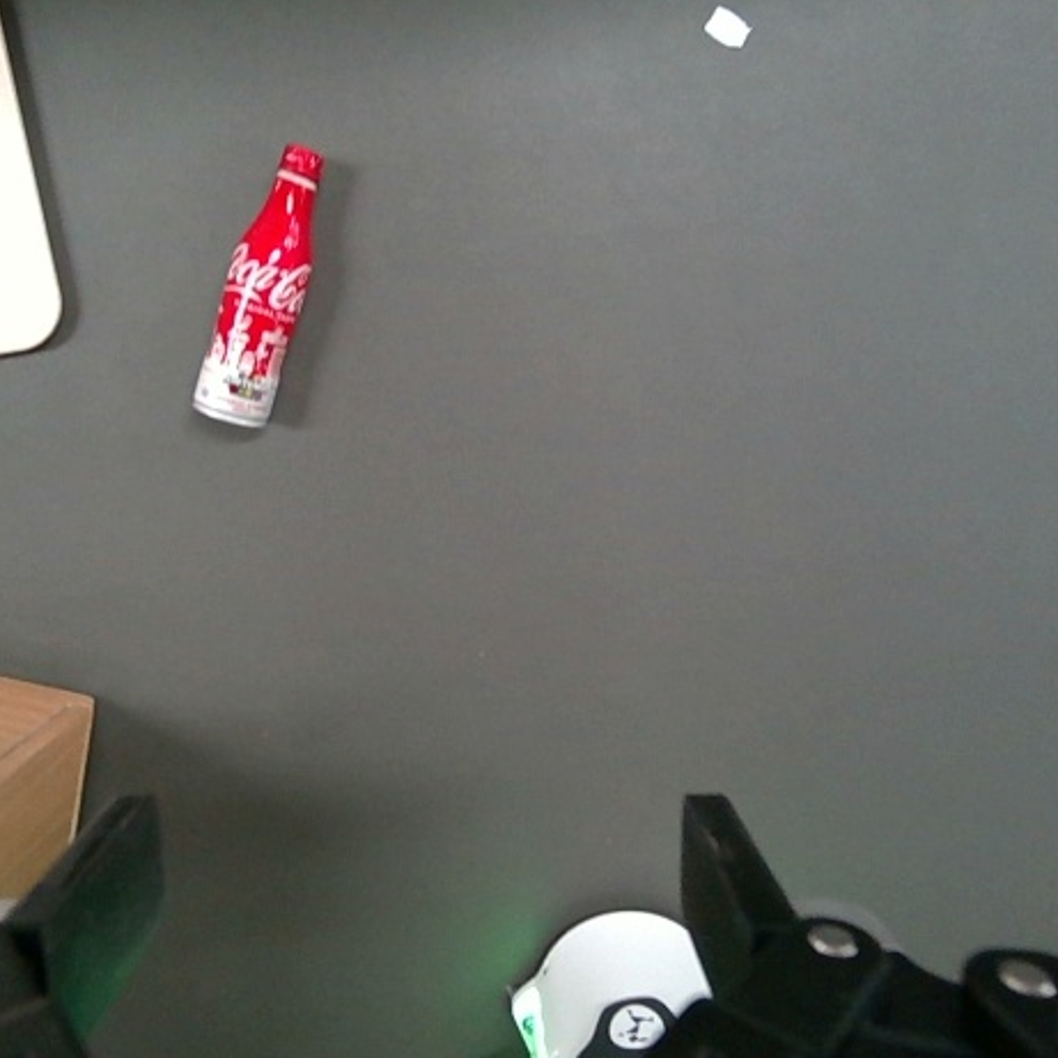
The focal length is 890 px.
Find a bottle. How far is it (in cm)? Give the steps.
Pixel: (269, 267)
Endpoints: (227, 421), (304, 147)
Span in pixels = sqrt((304 - 227)^2 + (421 - 147)^2) = 285 px
Real span: about 18.9 cm
Depth = focal length * real span / span in pixels = 890 * 18.9 / 285 = 59.0 cm
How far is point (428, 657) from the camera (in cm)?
66.7
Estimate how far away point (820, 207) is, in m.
0.616
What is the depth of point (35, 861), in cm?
60.3
